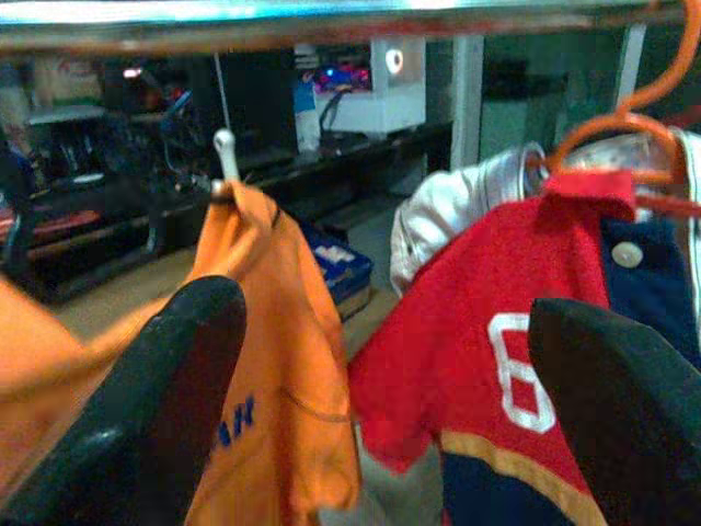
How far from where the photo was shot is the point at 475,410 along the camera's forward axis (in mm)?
368

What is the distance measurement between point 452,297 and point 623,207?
0.457ft

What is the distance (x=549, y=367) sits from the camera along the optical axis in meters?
0.095

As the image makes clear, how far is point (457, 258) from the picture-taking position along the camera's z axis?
1.148ft

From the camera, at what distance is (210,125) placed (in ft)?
2.655

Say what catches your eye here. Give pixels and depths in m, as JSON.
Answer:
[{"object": "orange shirt", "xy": [275, 361], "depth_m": 0.353}]

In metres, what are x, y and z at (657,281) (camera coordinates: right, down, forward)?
(0.173, 0.011, 0.255)

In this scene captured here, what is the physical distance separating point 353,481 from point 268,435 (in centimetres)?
11.8

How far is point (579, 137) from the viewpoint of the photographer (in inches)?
12.28

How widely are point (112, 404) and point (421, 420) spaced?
37.8 centimetres

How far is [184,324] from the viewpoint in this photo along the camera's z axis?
0.075m

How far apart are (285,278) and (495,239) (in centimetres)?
16.2

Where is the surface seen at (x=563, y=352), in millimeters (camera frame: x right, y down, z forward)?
(42, 18, 89)

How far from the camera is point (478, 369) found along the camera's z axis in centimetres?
35.9

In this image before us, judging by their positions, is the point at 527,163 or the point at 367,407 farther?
the point at 367,407

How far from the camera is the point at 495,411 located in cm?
35.4

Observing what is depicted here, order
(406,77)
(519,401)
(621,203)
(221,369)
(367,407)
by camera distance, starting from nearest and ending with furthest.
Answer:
(221,369)
(621,203)
(519,401)
(367,407)
(406,77)

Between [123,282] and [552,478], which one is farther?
[123,282]
